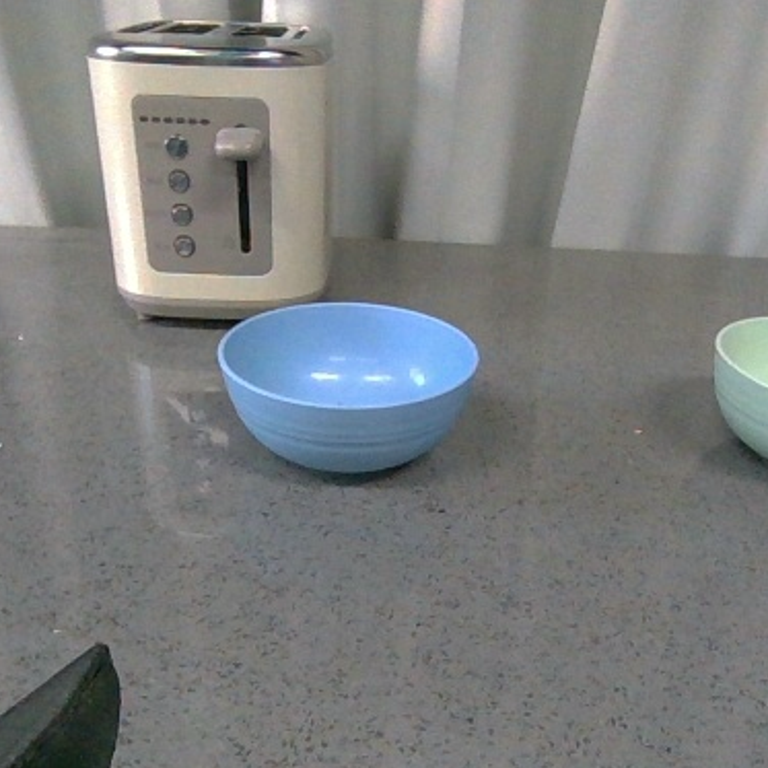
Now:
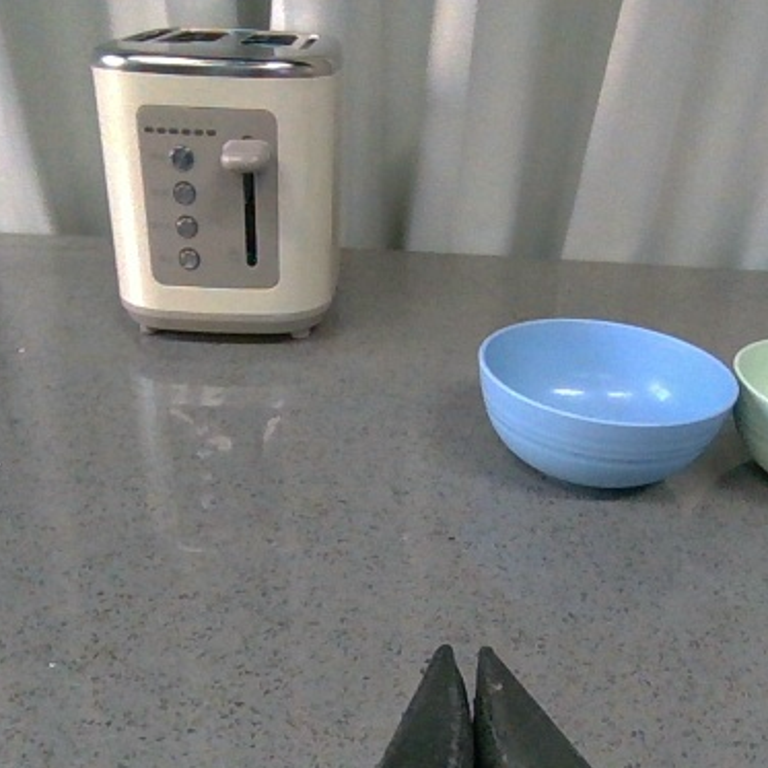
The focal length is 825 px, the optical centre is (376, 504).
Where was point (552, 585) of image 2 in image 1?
[539, 554]
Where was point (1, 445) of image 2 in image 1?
[2, 427]
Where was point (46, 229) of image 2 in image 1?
[42, 221]
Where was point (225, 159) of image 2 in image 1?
[219, 147]
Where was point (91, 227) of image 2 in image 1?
[87, 219]
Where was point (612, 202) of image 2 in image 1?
[600, 191]
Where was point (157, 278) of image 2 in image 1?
[153, 266]
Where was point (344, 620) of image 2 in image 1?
[338, 588]
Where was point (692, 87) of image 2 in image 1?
[678, 76]
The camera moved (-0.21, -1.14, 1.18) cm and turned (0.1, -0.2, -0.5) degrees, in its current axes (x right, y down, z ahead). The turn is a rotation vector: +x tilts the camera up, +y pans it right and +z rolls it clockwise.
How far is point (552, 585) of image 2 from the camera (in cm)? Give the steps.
Same point in image 1: (539, 554)
Lens distortion: small
Corrected for the turn = (539, 554) rotated by (-0.1, 0.2, 0.5) degrees = (542, 557)
Parallax in y = 557 - 585 = -28 px
Pixels from centre = 557 - 504 = 53 px
Depth = (focal length · move down - pixels from centre · move ahead) / parallax = (825 · (-1.14) - 53 · 1.18) / (-28) = (-940.5 - 62.54) / (-28) = -1003.04 / (-28) = 35.8 cm
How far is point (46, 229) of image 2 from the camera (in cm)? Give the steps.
Same point in image 1: (42, 221)
Lens distortion: small
Corrected for the turn = (42, 221) rotated by (-0.1, 0.2, 0.5) degrees = (48, 220)
Parallax in y = 220 - 229 = -9 px, too small to triangulate
Depth by eye ≈ 78.6 cm
